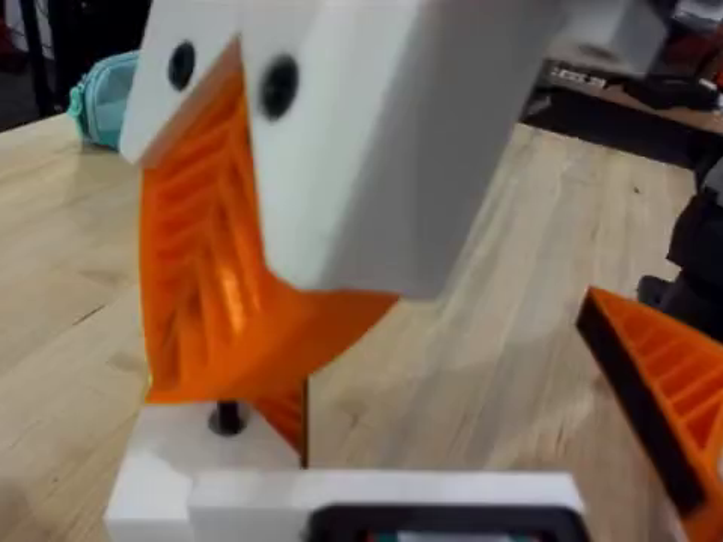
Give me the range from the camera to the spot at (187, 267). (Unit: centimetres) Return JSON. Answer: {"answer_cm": 14}
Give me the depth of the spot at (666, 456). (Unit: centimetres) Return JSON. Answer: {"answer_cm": 10}
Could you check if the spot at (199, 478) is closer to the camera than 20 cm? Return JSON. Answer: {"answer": true}
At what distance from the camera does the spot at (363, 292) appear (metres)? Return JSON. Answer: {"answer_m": 0.10}
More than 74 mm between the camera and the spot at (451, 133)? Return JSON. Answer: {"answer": true}
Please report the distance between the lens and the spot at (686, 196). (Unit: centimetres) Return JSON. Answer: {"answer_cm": 78}
